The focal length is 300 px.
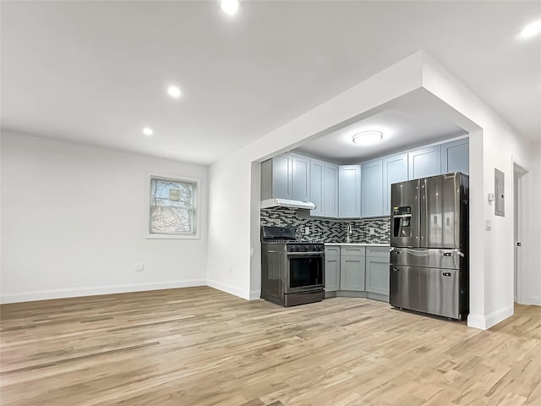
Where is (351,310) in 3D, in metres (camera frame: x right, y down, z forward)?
(1.08, 1.45, 4.07)

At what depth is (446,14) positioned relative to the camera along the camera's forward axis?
2092mm

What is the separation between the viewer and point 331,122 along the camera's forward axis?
3318 millimetres

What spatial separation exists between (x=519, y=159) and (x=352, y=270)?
2878 mm

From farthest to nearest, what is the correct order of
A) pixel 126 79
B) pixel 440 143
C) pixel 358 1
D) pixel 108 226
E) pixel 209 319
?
pixel 108 226 > pixel 440 143 > pixel 209 319 > pixel 126 79 > pixel 358 1

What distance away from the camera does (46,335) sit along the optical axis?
2.97 metres

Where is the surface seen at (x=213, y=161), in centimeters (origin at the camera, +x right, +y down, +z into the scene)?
(-116, -83, 616)

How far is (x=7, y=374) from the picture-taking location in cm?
212

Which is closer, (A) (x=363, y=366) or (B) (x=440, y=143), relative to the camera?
(A) (x=363, y=366)

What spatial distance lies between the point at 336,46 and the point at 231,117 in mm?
1802

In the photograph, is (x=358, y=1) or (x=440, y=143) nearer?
(x=358, y=1)

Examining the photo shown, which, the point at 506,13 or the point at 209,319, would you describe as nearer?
the point at 506,13

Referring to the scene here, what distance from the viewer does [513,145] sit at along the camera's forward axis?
4.13m

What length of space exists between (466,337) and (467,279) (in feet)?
3.05

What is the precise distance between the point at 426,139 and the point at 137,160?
16.2ft

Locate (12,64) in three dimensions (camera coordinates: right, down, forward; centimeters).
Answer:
(-236, -126, 277)

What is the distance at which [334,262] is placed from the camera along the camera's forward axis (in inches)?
199

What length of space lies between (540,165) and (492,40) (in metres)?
3.45

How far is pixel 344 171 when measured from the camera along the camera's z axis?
18.7 feet

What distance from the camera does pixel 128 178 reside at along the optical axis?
5.52 m

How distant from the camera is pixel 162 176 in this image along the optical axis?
5.90 metres

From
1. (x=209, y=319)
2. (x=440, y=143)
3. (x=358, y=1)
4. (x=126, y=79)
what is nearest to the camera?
(x=358, y=1)

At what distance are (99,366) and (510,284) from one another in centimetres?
460
